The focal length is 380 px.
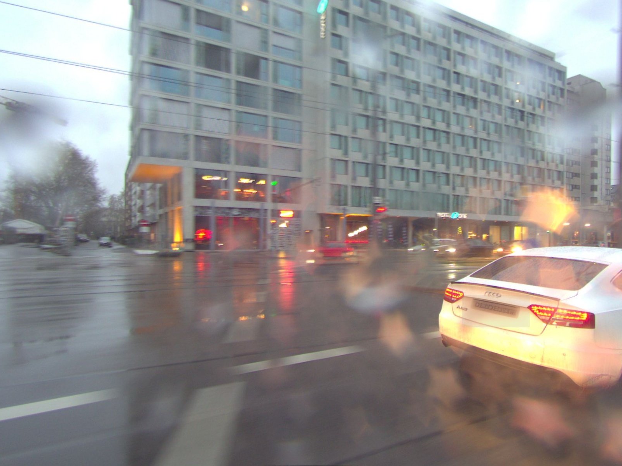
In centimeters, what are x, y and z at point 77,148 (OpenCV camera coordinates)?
(-1853, -640, 3046)

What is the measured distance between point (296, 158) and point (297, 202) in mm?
4899

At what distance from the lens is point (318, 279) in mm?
12054

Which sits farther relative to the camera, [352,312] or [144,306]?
[144,306]

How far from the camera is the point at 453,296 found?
3520 mm

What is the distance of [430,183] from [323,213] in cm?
1640

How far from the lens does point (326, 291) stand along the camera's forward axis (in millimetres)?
15168

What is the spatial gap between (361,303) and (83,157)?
88.4ft

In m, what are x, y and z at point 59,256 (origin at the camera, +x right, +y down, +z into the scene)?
(-19.82, 1.80, 30.28)

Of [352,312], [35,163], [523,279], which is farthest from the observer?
[35,163]

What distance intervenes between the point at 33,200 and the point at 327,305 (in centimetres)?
2677

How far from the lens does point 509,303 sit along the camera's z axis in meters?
3.16

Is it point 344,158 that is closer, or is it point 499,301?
point 499,301

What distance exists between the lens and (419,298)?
3.82 meters

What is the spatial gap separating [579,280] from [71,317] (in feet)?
114

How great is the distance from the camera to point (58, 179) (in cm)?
3010

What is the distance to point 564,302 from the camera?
10.5ft

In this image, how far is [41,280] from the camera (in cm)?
2966

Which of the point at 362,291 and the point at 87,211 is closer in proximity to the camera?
the point at 362,291

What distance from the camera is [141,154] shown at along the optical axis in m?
36.4

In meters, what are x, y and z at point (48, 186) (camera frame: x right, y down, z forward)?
(-20.36, -3.44, 29.84)

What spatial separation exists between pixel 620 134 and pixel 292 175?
3510 cm

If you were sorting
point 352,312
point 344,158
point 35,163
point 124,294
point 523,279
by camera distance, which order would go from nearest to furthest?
point 523,279 → point 352,312 → point 35,163 → point 124,294 → point 344,158
